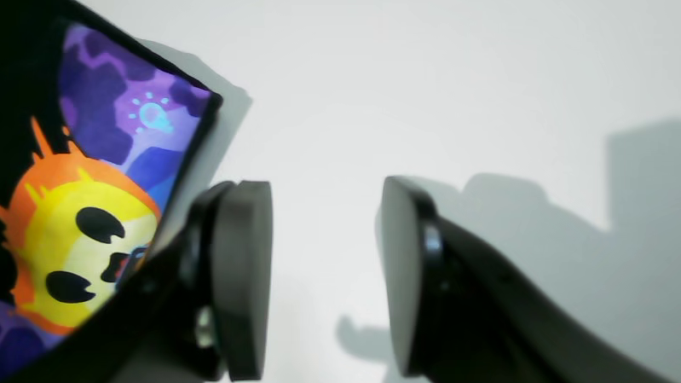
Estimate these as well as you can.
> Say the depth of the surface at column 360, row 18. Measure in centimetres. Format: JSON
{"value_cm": 22.4}
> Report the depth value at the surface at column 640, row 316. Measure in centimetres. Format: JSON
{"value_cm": 16.2}
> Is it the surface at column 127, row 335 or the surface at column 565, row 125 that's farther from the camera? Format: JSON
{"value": "surface at column 565, row 125"}
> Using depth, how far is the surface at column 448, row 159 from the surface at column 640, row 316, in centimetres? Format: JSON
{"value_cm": 8.8}
